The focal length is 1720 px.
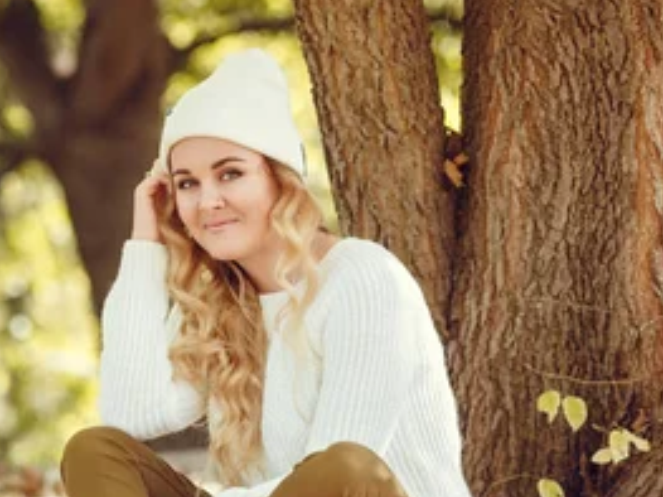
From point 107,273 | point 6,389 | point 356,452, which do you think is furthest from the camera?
point 6,389

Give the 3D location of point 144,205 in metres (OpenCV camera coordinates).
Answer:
(-0.48, -0.11, 4.46)

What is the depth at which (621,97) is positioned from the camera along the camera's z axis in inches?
192

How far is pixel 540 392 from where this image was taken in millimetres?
4956

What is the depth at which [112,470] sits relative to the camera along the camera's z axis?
393 centimetres

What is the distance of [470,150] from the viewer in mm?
5123

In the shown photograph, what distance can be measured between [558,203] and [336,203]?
26.1 inches

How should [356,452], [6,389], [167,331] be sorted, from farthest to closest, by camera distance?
[6,389] → [167,331] → [356,452]

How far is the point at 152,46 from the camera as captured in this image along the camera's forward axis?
1209cm

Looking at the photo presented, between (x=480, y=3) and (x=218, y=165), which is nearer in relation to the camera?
(x=218, y=165)

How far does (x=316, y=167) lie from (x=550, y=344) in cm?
1178

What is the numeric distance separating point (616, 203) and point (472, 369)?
2.07 ft

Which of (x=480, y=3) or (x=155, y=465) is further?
(x=480, y=3)

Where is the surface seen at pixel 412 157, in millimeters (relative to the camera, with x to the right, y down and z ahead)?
(235, -264, 5036)

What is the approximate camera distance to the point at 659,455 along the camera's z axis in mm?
4759

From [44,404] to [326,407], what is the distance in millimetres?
13717

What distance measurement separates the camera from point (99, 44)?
1208 cm

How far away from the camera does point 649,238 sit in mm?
4869

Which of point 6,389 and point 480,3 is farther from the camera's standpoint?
point 6,389

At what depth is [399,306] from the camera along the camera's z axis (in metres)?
3.91

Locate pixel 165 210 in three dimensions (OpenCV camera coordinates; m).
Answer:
(-0.43, -0.10, 4.48)

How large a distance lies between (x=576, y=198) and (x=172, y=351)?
1318 mm

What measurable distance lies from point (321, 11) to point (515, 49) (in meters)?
0.57
